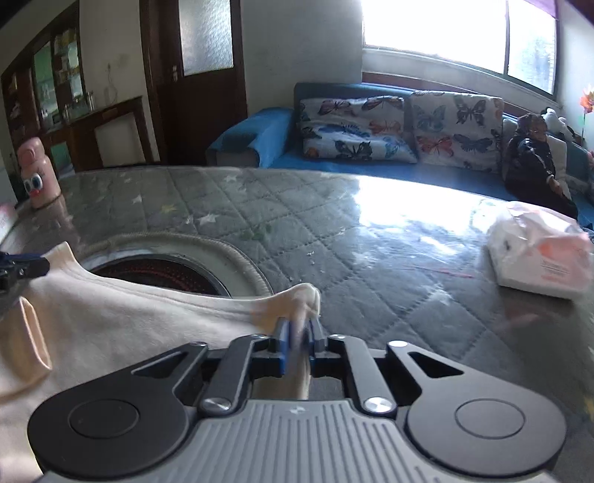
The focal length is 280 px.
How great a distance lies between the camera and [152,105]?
1.77 meters

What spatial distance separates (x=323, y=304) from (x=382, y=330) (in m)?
0.05

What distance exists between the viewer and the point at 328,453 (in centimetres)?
4.2

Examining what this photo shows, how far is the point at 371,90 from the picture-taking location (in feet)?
4.50

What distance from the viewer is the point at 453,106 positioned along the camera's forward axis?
1205mm

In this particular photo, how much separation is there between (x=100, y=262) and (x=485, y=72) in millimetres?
2821

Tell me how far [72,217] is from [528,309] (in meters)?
0.61

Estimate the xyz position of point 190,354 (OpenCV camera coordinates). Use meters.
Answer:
(-0.033, 0.030, 0.078)

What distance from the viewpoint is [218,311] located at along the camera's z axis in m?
0.17

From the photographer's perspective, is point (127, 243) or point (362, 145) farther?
point (362, 145)

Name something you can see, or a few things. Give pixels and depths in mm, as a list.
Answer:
- blue sofa (260,138): 1037 mm

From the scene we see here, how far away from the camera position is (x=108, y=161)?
2011 mm

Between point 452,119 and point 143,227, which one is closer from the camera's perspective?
point 143,227

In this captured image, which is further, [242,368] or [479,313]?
[479,313]

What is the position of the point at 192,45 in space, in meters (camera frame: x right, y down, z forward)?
(-0.859, -1.744, 1.648)

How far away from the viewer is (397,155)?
127.4 centimetres

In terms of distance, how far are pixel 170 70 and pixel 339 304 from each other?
2490 millimetres

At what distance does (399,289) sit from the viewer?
213 mm
